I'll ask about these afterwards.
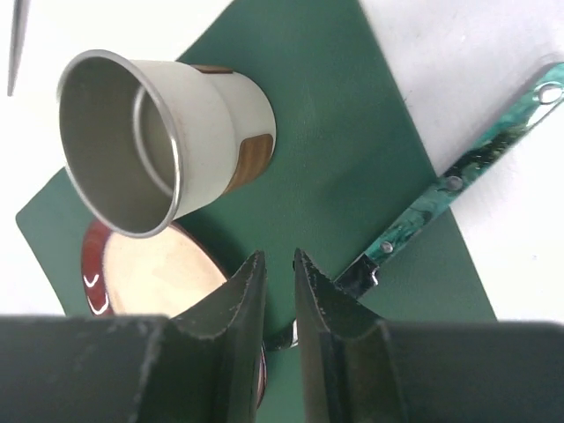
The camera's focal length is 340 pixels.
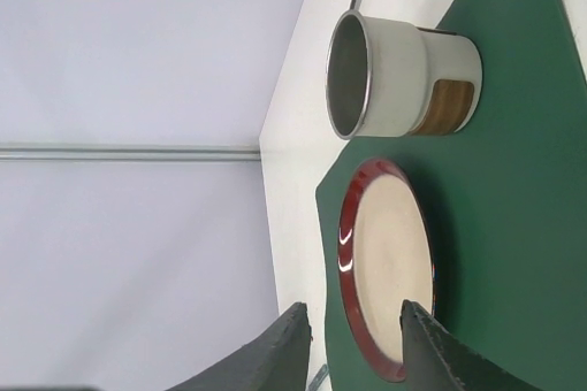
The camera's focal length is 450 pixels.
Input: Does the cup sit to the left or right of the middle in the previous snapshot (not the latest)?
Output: left
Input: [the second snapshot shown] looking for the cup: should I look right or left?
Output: right
